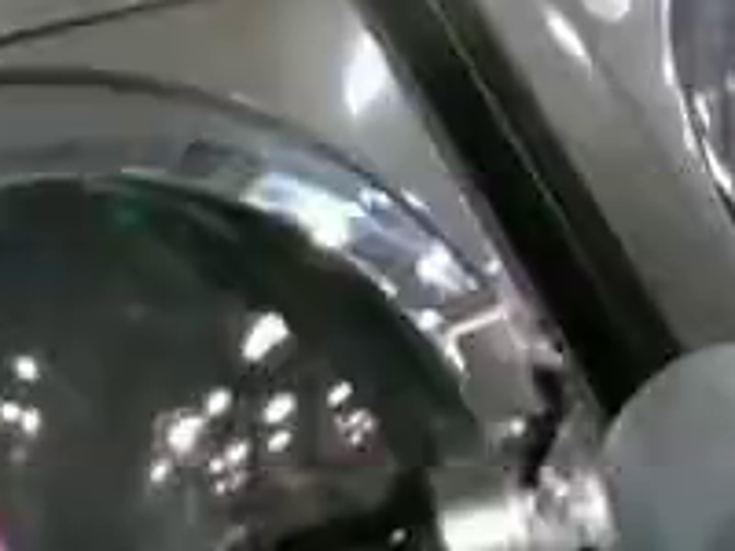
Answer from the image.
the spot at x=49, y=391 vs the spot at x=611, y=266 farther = the spot at x=611, y=266
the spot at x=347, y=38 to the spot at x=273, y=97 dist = 0.083 m
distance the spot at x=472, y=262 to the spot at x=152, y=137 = 0.223 m
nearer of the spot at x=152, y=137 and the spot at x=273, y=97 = the spot at x=152, y=137
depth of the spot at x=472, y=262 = 0.782 m
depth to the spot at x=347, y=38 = 0.826 m
